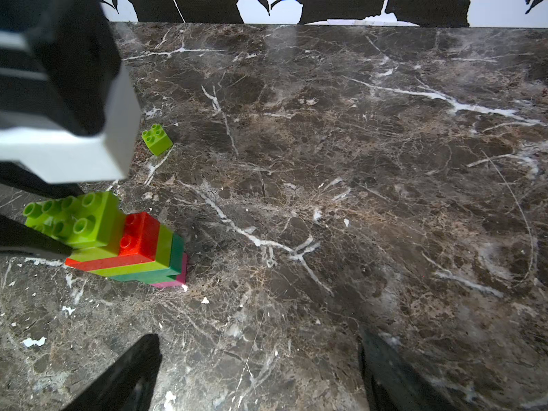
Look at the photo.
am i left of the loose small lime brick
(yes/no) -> no
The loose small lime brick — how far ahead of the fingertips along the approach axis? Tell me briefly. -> 27.6 cm in the pointing direction.
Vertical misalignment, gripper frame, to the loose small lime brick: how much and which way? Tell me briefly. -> About 2.7 cm up.
